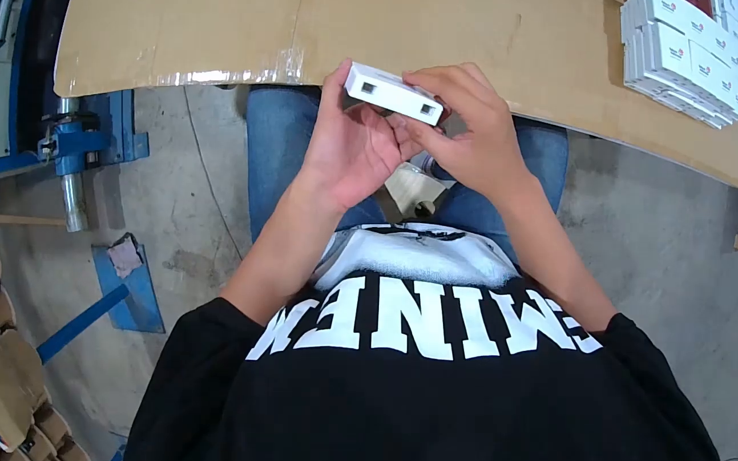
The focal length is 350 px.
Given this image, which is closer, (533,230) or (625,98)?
(533,230)

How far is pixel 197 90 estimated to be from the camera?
3.922 feet

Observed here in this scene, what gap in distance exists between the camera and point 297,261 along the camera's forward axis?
348 mm

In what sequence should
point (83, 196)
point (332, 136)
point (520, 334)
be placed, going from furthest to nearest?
1. point (83, 196)
2. point (332, 136)
3. point (520, 334)

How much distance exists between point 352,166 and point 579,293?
0.937 ft

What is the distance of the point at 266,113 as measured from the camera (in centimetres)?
54.1

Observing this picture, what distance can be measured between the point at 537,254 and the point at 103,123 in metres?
1.600

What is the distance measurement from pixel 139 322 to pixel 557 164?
1.794 meters

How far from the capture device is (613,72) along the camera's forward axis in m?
0.484

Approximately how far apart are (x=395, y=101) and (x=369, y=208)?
0.266m

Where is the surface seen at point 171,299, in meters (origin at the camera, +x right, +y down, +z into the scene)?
(-0.908, 0.309, 1.401)

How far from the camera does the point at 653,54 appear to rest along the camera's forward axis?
38.0 centimetres

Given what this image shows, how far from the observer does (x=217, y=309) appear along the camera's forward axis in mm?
344

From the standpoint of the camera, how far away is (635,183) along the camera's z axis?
1197mm

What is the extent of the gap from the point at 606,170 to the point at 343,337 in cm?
143.5

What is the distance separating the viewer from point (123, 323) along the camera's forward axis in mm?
1399

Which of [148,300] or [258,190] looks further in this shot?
[148,300]

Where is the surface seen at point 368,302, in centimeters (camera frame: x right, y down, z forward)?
(-0.1, 5.7, 27.3)

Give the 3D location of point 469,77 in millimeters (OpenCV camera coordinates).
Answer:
(92, -145, 298)

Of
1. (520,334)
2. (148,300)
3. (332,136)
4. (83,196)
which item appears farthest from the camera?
(148,300)

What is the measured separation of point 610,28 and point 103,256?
201.8cm

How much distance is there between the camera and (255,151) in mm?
544
